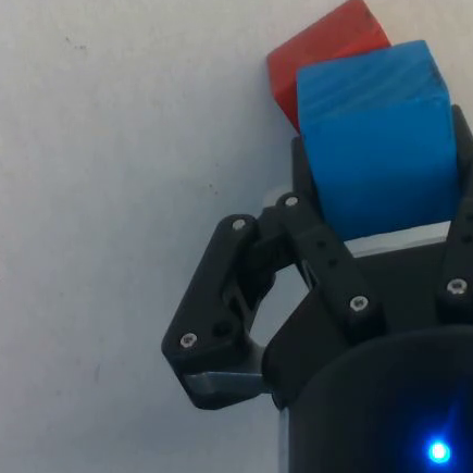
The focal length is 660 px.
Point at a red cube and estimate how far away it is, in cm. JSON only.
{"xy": [349, 30], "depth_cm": 26.0}
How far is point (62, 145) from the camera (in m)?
0.31
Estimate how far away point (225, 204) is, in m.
0.34
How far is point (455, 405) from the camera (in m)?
0.11
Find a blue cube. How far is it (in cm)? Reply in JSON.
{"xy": [371, 131], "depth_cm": 19.3}
